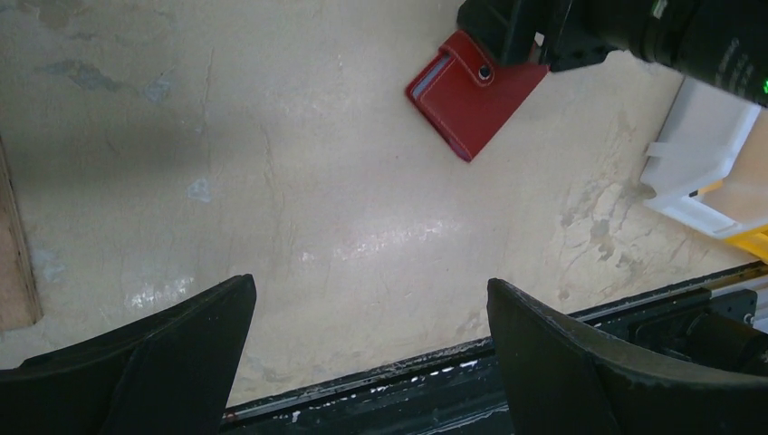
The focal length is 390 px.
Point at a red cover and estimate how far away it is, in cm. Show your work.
Location: (467, 92)
Opposite edges: (437, 56), (509, 117)
Apparent size = sqrt((509 - 437)**2 + (117 - 56)**2) = 94 px
Physical size ~ 7.4 cm
Depth = focal length * physical size / apparent size = 390 * 7.4 / 94 = 30.7 cm
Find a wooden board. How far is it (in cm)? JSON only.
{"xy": [20, 305], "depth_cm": 24.5}
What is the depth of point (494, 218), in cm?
35.6
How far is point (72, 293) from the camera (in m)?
0.263
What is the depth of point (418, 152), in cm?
31.8
